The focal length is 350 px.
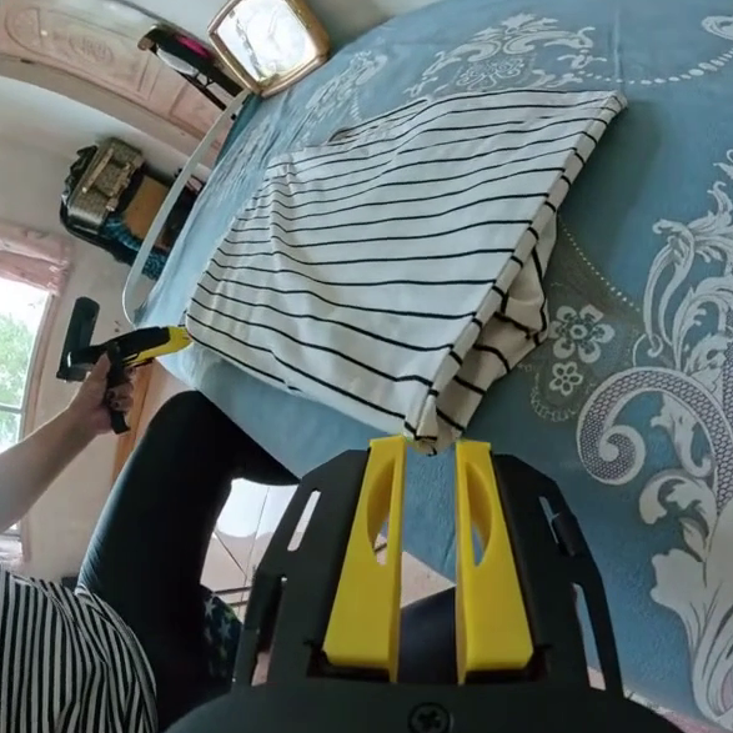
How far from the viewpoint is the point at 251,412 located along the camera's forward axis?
0.552m

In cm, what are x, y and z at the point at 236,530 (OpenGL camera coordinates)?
(-85.6, -96.9, -198.3)

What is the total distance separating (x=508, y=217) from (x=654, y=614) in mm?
363

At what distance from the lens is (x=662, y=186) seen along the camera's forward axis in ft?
0.825

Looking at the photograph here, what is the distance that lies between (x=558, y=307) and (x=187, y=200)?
3.989m

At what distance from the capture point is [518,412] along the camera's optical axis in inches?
10.66

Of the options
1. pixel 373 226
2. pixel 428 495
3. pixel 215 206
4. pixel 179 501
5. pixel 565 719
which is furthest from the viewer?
pixel 215 206

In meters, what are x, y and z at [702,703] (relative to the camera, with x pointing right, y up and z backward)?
(0.233, -0.225, -0.084)

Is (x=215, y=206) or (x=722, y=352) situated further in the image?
(x=215, y=206)

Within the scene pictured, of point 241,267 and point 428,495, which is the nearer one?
point 428,495

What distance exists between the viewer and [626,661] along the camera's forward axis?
5.46 inches

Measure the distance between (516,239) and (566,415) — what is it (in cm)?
16.8

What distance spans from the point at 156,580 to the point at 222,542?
69.60 inches

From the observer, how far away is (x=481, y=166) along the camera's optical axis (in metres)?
0.388

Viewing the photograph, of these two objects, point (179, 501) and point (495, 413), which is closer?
point (495, 413)

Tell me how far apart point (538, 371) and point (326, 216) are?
47.6 cm

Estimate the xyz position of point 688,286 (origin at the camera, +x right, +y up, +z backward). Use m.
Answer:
(0.257, 0.086, -0.211)

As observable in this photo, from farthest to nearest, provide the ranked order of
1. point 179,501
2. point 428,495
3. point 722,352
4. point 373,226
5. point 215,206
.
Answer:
point 215,206
point 179,501
point 373,226
point 428,495
point 722,352

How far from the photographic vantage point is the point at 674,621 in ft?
0.414

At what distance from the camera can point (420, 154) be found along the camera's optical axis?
0.484m

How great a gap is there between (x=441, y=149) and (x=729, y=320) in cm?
42.0

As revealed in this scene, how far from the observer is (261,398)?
0.542 metres

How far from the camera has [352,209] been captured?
0.555m
